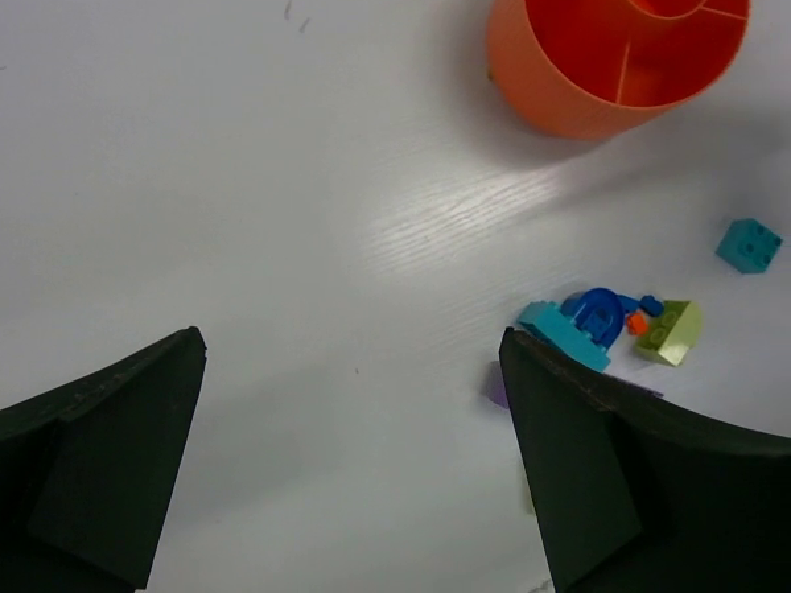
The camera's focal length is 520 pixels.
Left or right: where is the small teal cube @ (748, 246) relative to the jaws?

Right.

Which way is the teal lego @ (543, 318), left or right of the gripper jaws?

Right.

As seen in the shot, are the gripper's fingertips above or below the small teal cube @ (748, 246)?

Below.

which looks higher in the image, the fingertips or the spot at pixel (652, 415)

The fingertips.

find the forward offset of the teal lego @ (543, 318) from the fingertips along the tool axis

About 13.1 centimeters.

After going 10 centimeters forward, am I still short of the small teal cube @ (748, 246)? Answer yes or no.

Yes.

